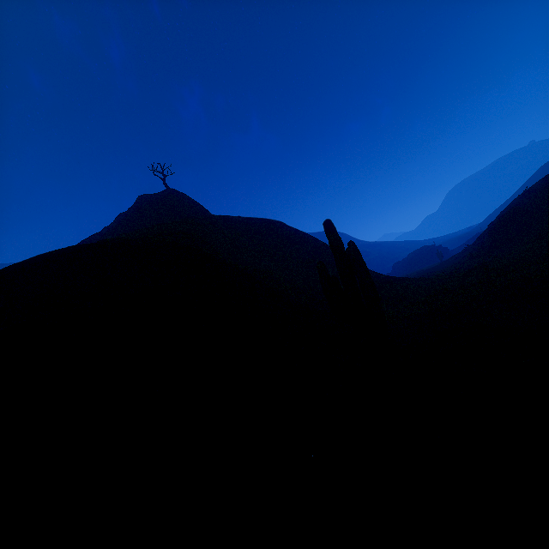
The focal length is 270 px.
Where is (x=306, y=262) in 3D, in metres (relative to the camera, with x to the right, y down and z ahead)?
(2.95, -1.14, 25.19)

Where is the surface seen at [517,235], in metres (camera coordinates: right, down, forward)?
(19.98, -3.21, 22.55)

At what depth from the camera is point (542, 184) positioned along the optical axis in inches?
1164

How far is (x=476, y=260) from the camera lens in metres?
25.1

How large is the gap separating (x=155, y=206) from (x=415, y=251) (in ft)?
228

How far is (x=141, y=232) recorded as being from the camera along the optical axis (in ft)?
61.9

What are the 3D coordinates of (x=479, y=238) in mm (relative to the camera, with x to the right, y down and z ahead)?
(23950, -4250, 32000)

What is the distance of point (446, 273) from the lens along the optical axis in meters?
26.0

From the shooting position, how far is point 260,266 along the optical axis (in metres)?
22.0

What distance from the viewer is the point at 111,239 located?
11828 millimetres

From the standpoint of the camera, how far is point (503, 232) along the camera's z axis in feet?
77.7

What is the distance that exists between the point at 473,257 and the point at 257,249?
70.6 feet

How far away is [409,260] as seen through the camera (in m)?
72.8

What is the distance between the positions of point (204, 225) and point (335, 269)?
11634mm

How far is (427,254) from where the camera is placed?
234 ft

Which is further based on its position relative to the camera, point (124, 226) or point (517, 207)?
point (124, 226)

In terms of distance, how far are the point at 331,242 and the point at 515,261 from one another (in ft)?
48.4

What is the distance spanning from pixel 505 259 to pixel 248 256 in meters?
18.2

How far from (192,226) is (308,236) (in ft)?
42.6
